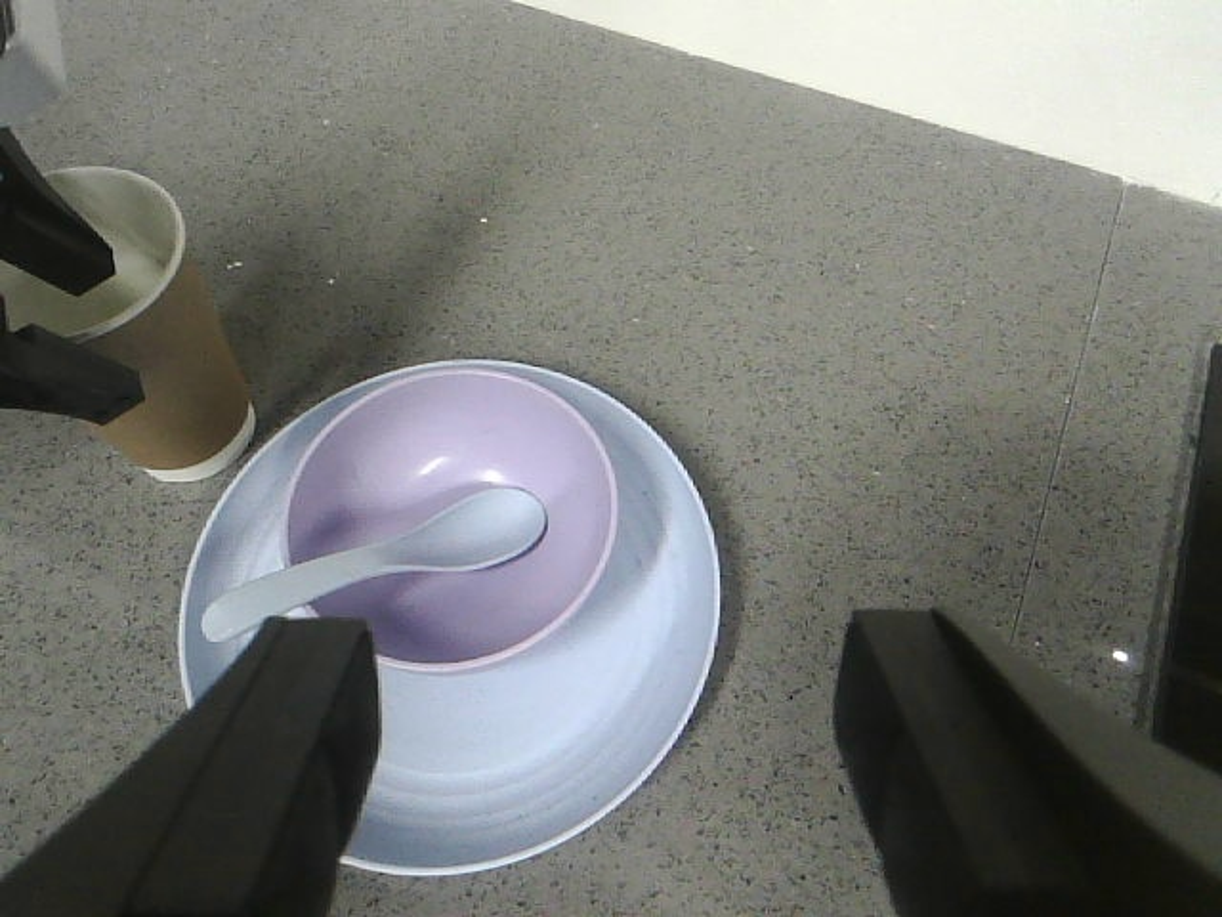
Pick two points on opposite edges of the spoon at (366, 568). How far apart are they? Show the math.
Actual size ≈ 14.8 cm
Opposite edges: (202, 623), (543, 509)
Apparent size = sqrt((543 - 202)^2 + (623 - 509)^2) = 360 px
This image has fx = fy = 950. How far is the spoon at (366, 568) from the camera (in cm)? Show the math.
Distance from the camera = focal length * actual size / apparent size = 950 * 14.8 / 360 = 39.1 cm
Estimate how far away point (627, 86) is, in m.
0.604
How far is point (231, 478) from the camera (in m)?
0.450
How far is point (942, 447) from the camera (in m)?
0.464
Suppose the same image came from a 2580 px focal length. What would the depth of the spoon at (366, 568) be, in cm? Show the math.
Distance from the camera = focal length * actual size / apparent size = 2580 * 14.8 / 360 = 106.1 cm
